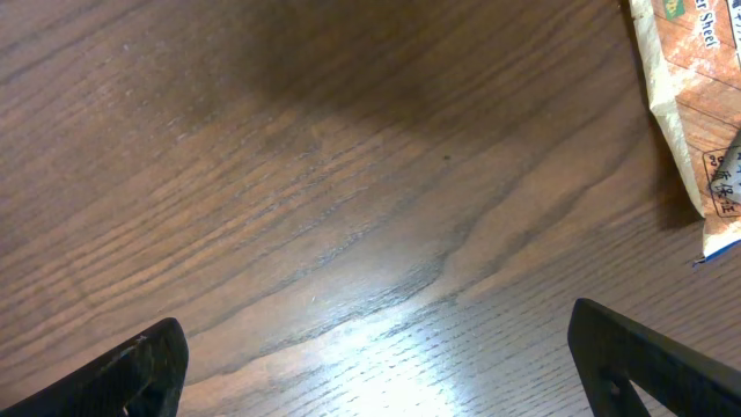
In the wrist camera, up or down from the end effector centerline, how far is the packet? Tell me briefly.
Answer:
About 7.4 cm up.
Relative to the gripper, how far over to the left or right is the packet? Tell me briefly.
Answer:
For the packet: 12.4 cm to the right.
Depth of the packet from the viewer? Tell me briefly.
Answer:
The packet sits about 14.5 cm away.
